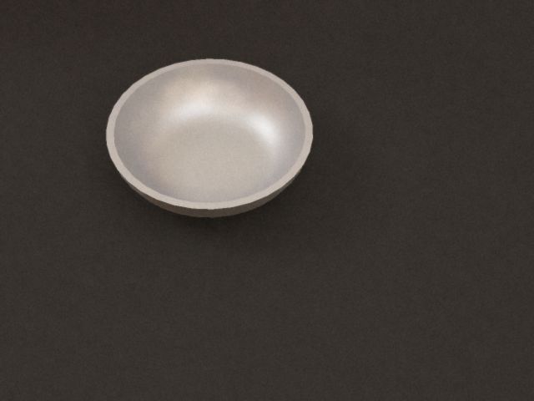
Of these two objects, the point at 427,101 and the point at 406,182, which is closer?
the point at 406,182

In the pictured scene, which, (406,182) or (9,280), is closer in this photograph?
(9,280)

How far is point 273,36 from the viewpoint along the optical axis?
39.5 centimetres

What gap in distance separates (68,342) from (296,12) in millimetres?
207

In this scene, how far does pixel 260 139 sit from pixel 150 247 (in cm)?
6.9

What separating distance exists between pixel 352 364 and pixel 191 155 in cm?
11.3

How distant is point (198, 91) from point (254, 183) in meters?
0.052

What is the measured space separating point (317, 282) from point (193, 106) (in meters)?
0.100

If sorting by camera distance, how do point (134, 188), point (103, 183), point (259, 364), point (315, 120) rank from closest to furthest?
point (259, 364) < point (134, 188) < point (103, 183) < point (315, 120)

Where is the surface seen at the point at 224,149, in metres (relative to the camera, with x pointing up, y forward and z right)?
(0.022, 0.342, -0.018)

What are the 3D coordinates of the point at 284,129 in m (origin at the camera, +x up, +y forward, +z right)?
(0.030, 0.340, 0.007)

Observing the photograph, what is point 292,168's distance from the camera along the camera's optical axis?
0.310 meters

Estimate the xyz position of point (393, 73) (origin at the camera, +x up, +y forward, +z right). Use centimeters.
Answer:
(6.0, 38.0, 6.0)

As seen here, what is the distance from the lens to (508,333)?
294mm

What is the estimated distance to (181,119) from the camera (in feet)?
1.148

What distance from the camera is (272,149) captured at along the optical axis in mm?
340

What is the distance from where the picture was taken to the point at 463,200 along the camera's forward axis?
333 millimetres

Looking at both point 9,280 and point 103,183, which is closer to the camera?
point 9,280

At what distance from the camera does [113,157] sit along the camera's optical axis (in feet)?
1.020

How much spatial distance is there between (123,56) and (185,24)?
3.7 centimetres

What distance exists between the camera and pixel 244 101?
0.351m

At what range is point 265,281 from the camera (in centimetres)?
30.6

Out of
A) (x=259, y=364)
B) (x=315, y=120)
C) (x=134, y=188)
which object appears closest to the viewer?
(x=259, y=364)
